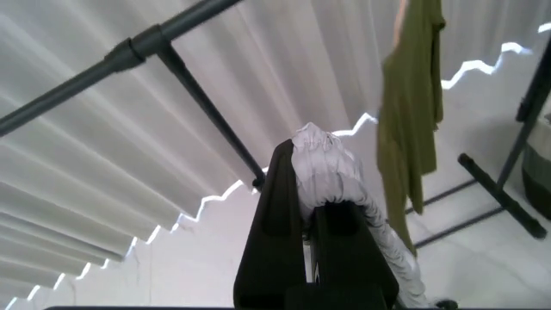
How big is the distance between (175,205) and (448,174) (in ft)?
4.570

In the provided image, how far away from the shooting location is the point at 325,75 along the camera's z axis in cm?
125.4

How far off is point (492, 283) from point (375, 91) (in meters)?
0.908

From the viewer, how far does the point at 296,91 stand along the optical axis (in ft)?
4.202

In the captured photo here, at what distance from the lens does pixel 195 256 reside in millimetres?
1509

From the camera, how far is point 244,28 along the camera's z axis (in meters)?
1.018

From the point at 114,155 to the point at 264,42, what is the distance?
2.676 feet

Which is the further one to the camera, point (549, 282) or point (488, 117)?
point (488, 117)

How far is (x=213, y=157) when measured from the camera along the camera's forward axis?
56.21 inches

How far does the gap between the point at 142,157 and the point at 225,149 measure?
388 millimetres

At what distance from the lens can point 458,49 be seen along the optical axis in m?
1.353

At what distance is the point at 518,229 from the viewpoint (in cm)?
101.9

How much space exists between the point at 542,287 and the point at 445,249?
281mm

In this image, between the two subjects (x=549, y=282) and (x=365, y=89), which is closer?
(x=549, y=282)

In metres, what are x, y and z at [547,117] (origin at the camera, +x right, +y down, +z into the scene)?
(0.902, -0.131, 0.909)

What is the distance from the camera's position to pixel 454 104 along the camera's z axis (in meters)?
1.401

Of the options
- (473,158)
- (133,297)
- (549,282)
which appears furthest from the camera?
(133,297)

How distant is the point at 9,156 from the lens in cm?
105.5

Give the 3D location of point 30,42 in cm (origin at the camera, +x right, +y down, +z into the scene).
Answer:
(-71.5, -33.6, 80.6)

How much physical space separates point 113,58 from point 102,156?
1.012 metres

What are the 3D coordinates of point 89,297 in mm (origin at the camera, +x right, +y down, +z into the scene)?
(-1088, 832, 1626)

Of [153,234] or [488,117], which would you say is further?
[153,234]

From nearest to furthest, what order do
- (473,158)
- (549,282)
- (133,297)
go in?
(549,282), (473,158), (133,297)
